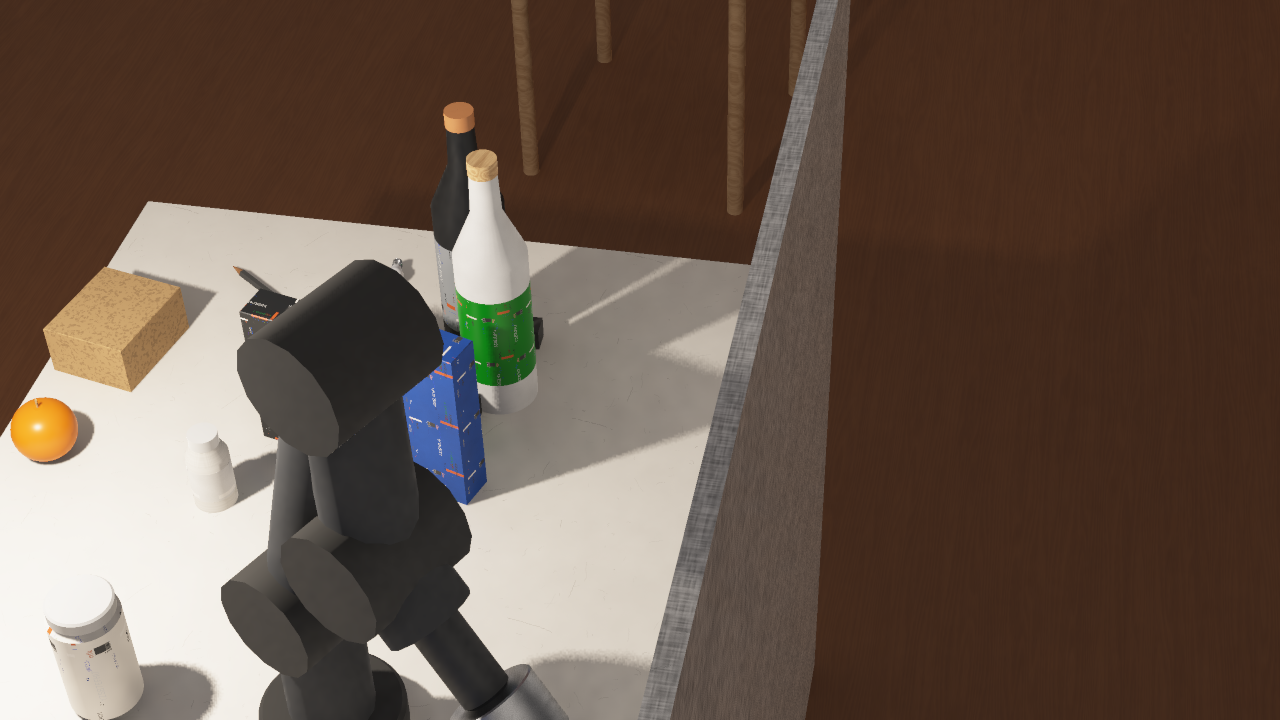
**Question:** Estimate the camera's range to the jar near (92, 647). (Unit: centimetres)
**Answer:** 175 centimetres

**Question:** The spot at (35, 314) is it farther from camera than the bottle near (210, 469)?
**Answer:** Yep

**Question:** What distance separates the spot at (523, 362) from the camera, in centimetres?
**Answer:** 208 centimetres

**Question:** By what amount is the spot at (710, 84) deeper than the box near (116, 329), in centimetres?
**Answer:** 166 centimetres

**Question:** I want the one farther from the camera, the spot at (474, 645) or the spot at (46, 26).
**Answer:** The spot at (46, 26)

